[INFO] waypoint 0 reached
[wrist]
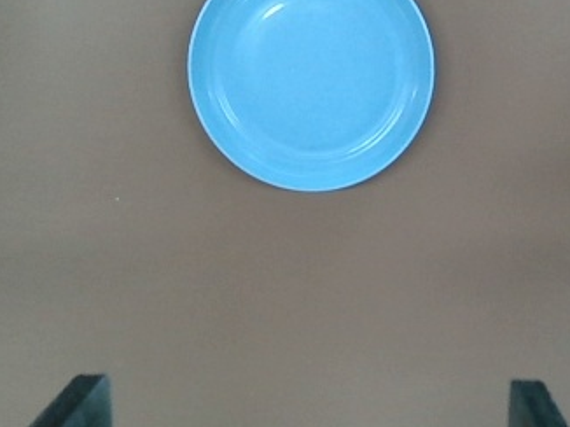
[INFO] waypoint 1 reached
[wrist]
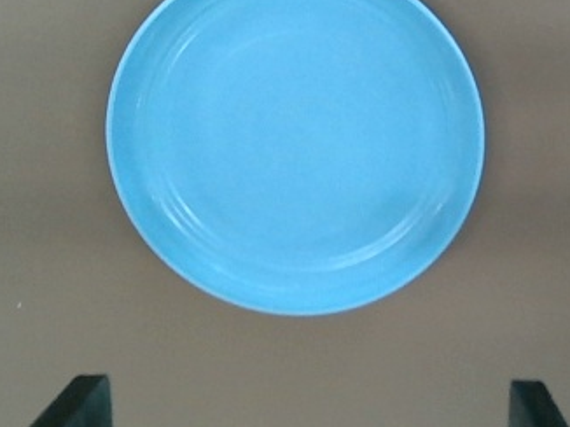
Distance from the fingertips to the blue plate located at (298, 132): 23 cm.
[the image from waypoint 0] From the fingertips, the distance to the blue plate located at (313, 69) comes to 42 cm.
